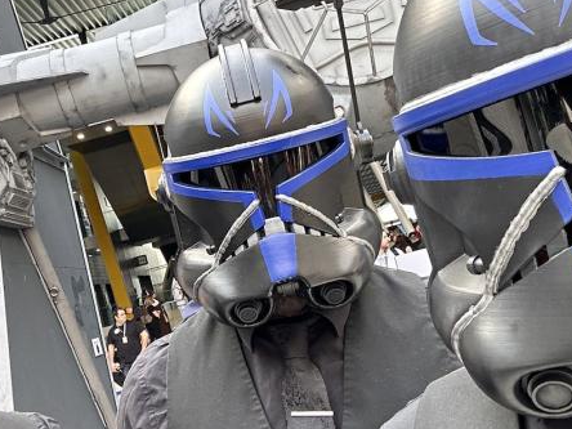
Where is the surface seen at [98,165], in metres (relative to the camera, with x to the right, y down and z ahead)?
(-3.41, -0.87, 14.05)

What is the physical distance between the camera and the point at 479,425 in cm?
86

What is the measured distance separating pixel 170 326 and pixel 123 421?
8.05 meters

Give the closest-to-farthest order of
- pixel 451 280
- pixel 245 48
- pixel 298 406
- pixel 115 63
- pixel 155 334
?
pixel 451 280
pixel 298 406
pixel 245 48
pixel 115 63
pixel 155 334

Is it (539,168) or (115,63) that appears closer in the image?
(539,168)

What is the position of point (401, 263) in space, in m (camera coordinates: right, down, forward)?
(0.65, 0.28, 4.36)

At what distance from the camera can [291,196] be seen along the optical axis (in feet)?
5.76

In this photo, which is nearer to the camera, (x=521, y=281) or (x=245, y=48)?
(x=521, y=281)

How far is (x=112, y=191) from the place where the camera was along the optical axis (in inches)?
563

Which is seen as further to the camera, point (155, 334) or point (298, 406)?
point (155, 334)

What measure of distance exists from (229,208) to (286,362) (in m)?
0.37

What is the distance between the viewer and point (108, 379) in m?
6.12

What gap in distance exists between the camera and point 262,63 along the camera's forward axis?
192 centimetres

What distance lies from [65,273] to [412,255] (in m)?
3.03

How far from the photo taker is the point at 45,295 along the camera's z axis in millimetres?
5528

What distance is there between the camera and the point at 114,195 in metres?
14.3

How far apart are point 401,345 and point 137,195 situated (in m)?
12.9

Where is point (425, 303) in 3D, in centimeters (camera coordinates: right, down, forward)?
(32, 20, 175)

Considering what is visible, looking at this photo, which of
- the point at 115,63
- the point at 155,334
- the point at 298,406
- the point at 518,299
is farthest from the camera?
the point at 155,334

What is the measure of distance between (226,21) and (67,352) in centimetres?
257

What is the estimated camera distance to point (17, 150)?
538 centimetres

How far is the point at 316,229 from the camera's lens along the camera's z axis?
176cm

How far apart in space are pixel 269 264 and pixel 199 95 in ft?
1.65
